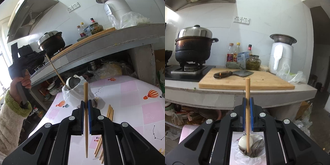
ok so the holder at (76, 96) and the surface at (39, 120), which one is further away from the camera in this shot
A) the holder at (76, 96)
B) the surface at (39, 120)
B) the surface at (39, 120)
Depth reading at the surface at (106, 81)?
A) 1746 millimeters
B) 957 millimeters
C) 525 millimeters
C) 525 millimeters
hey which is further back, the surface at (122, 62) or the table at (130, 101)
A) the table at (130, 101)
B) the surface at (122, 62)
B) the surface at (122, 62)
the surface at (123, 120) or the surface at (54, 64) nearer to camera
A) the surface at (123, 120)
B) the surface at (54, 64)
A) the surface at (123, 120)
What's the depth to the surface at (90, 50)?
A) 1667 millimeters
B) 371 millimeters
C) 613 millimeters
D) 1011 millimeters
B) 371 millimeters
